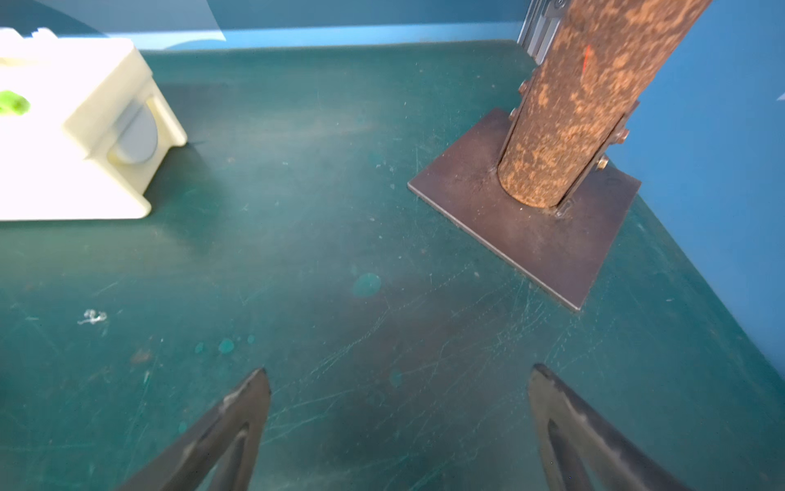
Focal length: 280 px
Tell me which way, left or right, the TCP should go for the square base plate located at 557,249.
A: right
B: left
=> A
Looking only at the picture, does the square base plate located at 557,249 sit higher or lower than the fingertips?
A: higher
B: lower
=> A
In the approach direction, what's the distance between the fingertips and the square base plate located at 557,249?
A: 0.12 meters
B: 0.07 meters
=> A
